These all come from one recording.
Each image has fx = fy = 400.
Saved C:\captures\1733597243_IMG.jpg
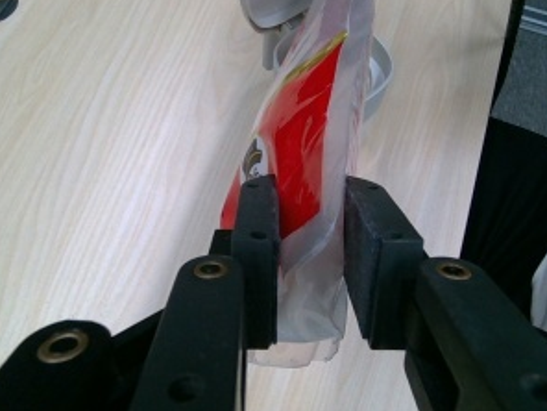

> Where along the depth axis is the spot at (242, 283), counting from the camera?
Approximately 2.9 inches.
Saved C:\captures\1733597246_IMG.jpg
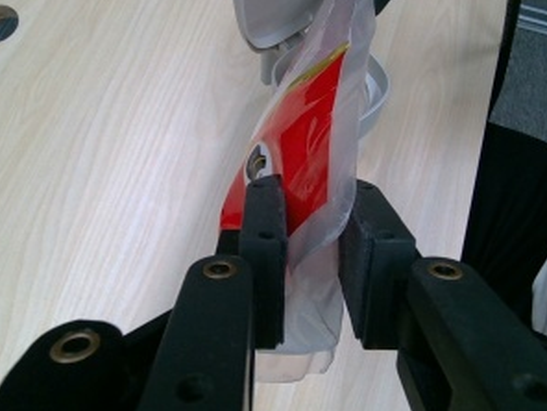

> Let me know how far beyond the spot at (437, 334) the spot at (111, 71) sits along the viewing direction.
Approximately 13.5 inches.
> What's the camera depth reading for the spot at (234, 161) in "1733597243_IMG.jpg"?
Approximately 14.4 inches.
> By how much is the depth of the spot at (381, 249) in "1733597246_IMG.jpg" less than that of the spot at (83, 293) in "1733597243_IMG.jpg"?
9.8 inches.
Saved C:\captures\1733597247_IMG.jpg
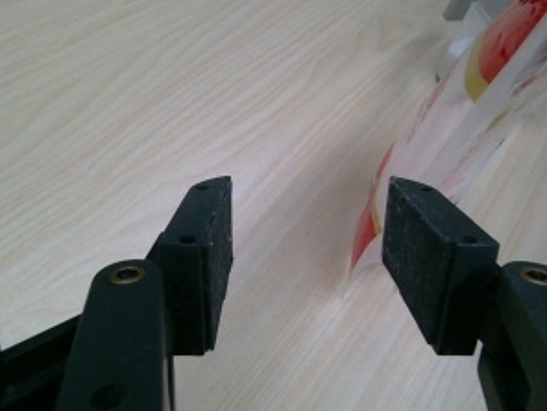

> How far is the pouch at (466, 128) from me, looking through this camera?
Approximately 6.0 inches.
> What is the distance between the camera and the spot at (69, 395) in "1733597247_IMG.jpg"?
Approximately 2.0 inches.
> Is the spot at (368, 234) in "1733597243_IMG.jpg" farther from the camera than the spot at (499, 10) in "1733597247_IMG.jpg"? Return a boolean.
False
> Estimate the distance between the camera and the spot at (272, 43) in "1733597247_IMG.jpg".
Approximately 13.2 inches.
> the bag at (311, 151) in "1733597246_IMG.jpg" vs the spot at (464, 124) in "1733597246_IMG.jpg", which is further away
The spot at (464, 124) in "1733597246_IMG.jpg".
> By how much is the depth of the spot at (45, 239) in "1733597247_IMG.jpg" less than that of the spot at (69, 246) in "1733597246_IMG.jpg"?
5.5 inches.
